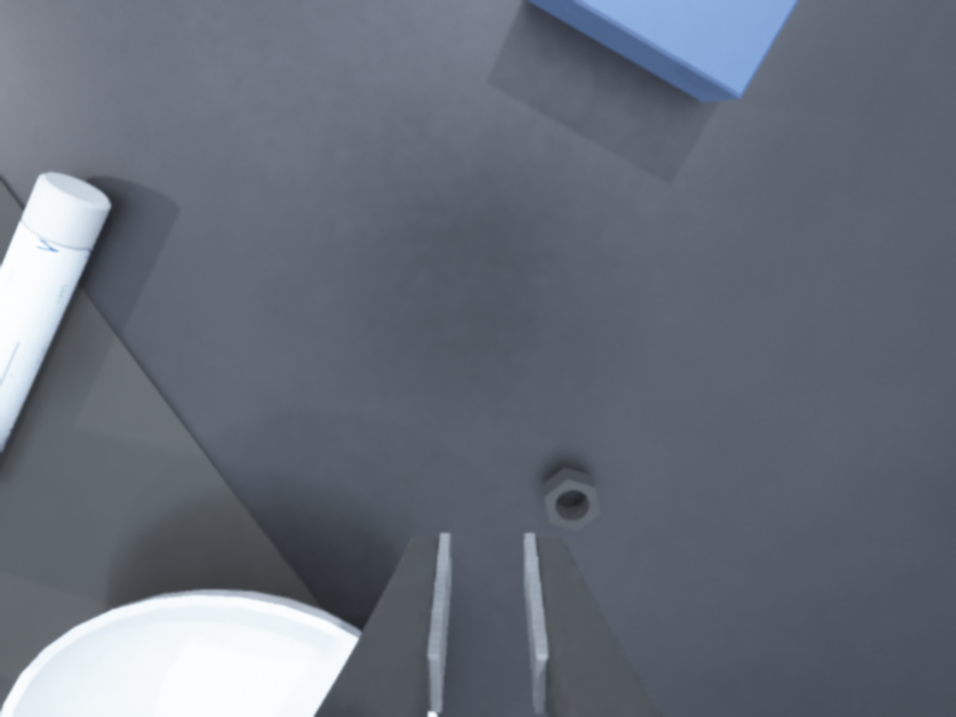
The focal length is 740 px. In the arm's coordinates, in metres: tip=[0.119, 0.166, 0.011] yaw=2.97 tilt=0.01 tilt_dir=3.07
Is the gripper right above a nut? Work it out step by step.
Nut: pixel (574, 513)
Going straight down, the gripper lands at: (483, 400)
Gap right in the image ≈ 0.029 m
Gap up in the image ≈ -0.038 m
Image right, in the arm's axes = (cos(yaw), sin(yaw)) = (cos(2.97), sin(2.97)) = (-0.985, 0.171)
Image up, in the arm's axes = (-sin(yaw), cos(yaw)) = (-0.171, -0.985)
Move = gap right * image right + gap up * image up = 0.029 * (-0.985, 0.171) + (-0.038) * (-0.171, -0.985) = (-0.022, 0.042) m
New position = tip + move = (0.119, 0.166) + (-0.022, 0.042) = (0.097, 0.208) m
Distance to move = sqrt((-0.022)^2 + 0.042^2) = 0.047 m
Lined up (within 0.02 m)? 0.047 >= 0.02, so no
